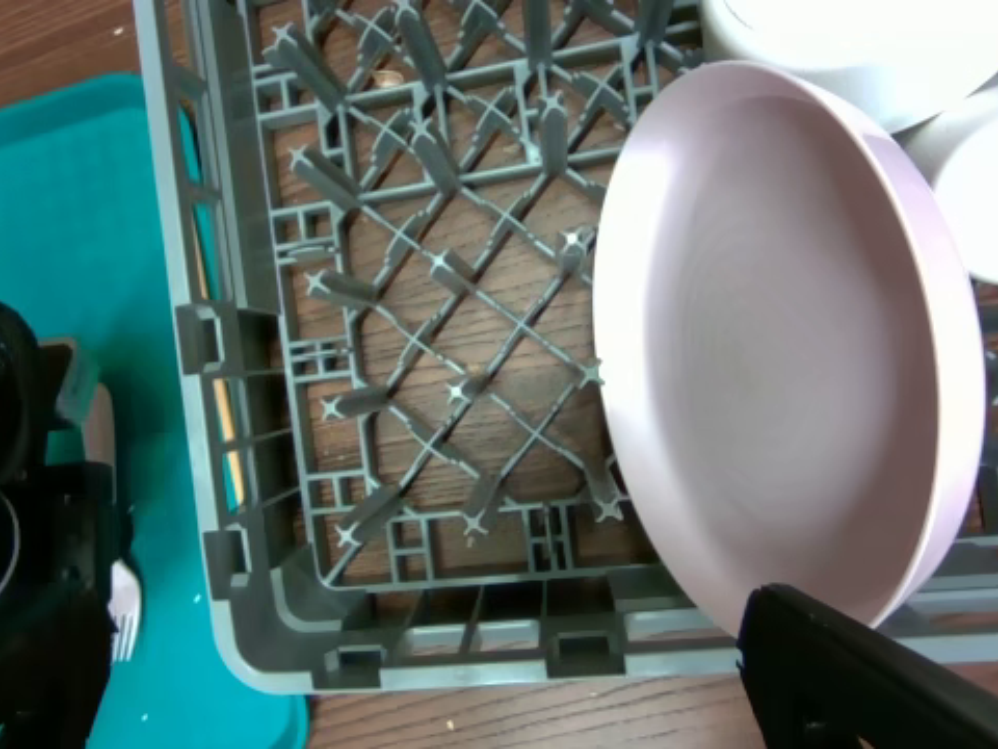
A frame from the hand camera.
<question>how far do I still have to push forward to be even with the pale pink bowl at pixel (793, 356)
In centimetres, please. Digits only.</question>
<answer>12.7</answer>
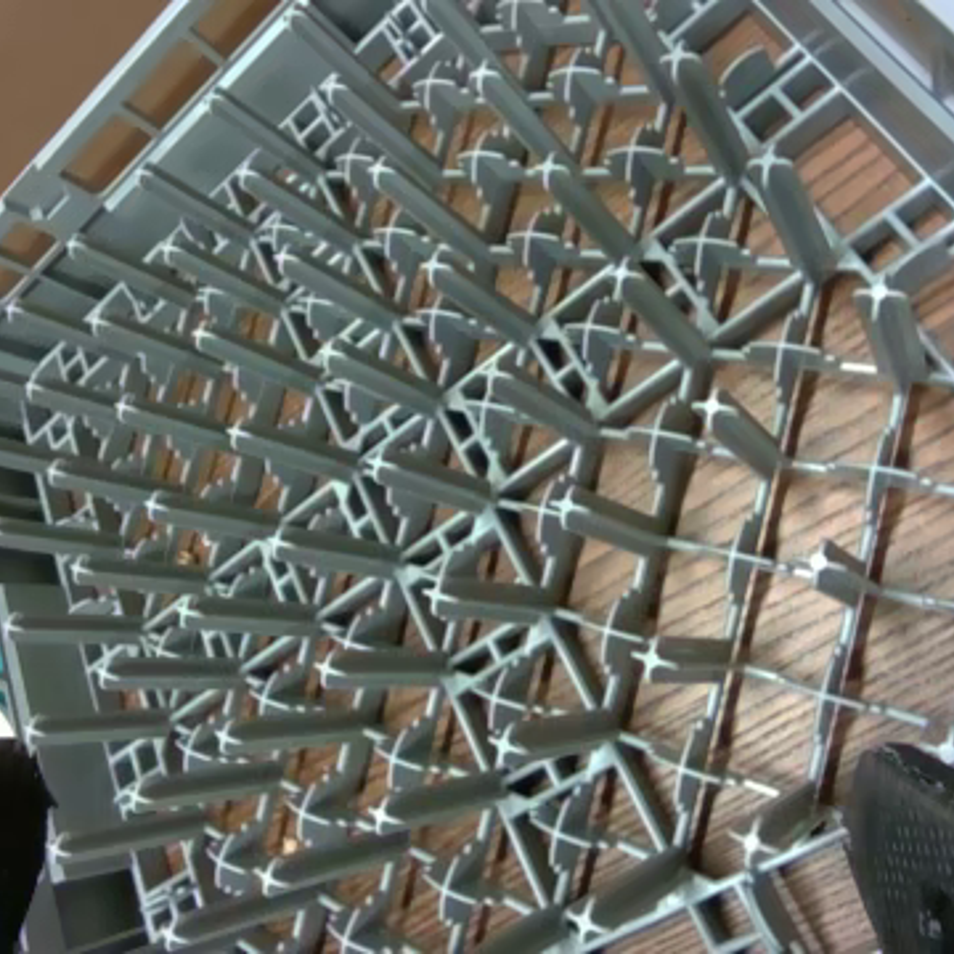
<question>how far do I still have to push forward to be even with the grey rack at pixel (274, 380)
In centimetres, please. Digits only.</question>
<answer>33.8</answer>
